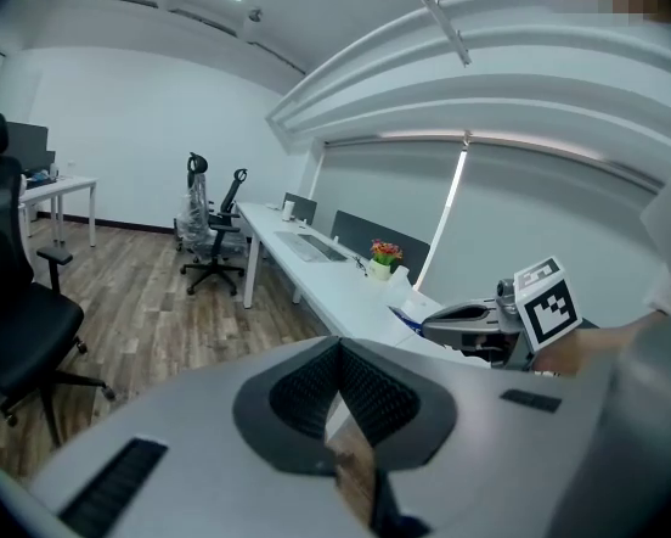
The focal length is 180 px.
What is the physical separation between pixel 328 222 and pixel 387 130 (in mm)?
1101

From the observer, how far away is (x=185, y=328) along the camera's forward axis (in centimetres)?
105.1

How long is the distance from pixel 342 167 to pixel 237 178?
125.2 centimetres

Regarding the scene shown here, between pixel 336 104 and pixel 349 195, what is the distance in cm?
97.4

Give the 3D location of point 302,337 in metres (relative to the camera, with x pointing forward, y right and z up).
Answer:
(1.425, -0.265, -0.551)

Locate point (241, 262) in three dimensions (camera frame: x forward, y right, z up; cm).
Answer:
(220.8, -120.6, 7.0)

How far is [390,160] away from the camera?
1.35 metres

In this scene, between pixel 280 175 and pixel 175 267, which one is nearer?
pixel 175 267

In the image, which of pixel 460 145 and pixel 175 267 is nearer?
pixel 460 145

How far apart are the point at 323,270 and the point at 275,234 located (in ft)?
1.64

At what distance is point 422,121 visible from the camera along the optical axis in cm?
96.7

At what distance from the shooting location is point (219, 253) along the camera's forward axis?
1398 millimetres

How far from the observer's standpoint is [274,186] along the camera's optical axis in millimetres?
2634

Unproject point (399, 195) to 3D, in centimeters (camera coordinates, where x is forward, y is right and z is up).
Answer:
(130.9, 49.8, 56.7)

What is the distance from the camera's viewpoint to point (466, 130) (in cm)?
83.3

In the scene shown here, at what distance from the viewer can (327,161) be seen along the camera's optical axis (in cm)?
205.9

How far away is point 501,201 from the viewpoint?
77.6cm

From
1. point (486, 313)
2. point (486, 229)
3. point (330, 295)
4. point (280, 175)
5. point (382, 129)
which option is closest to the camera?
point (486, 313)

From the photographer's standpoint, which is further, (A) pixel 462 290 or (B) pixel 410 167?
(B) pixel 410 167

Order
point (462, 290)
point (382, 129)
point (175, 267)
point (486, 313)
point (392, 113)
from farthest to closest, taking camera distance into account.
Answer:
point (175, 267)
point (382, 129)
point (392, 113)
point (462, 290)
point (486, 313)

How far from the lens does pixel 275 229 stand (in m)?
1.26

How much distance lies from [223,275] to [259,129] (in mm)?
2149

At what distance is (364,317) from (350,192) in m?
1.48
